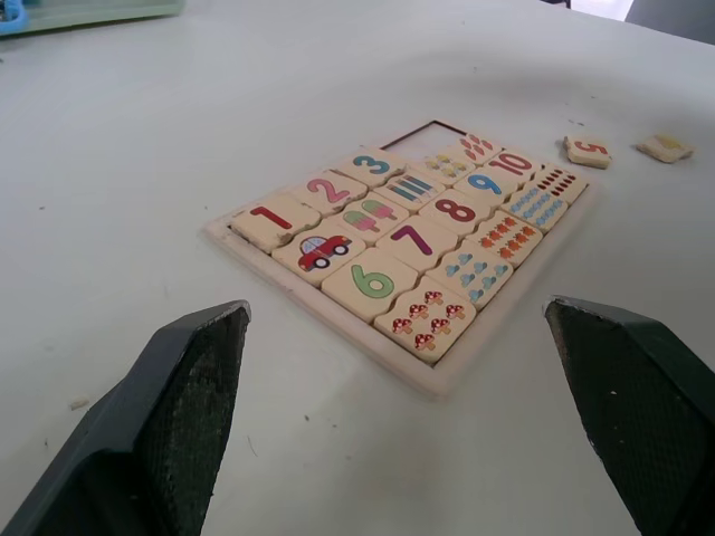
(1) Which of these is closer to the viewer: the surface at 451,506 or the surface at 459,18?
Solution: surface at 451,506
(2) which is deeper the surface at 617,333 or the surface at 323,107
Solution: surface at 323,107
(3) Give me the direct distance from the surface at 459,18 to the surface at 323,107. Measure in meters. Just the number.
Solution: 0.351
(4) So how far away from us is the surface at 154,208 in this picture? Measure in meters. Just the number.
Solution: 0.204
(5) Which sits further from the lens, the surface at 366,247 or the surface at 460,438?
Solution: surface at 366,247
(6) Report the point-to-point distance between the surface at 451,506 and the surface at 617,333. Measure in meters. Just the number.
Solution: 0.077
(7) How far is it from the surface at 460,438 over to the surface at 366,247? Measure in meters. Just the number.
Solution: 0.091
